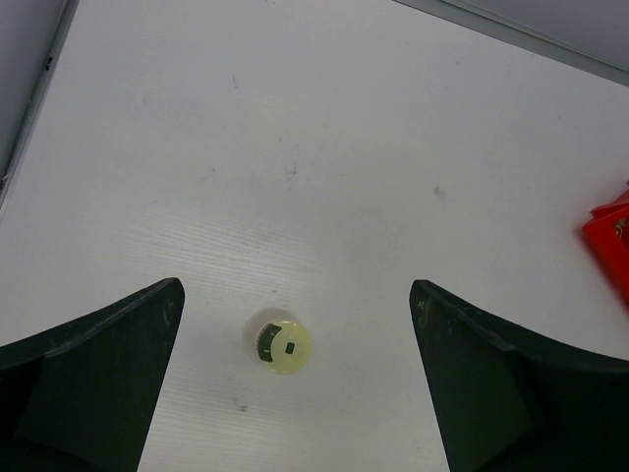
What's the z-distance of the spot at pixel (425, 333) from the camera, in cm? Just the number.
13.2
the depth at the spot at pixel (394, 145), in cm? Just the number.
49.8
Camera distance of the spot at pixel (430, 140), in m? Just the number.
0.510
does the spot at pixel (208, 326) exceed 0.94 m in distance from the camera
Nope
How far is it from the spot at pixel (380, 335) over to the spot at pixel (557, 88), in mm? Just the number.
461
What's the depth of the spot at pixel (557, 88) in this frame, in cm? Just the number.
56.9
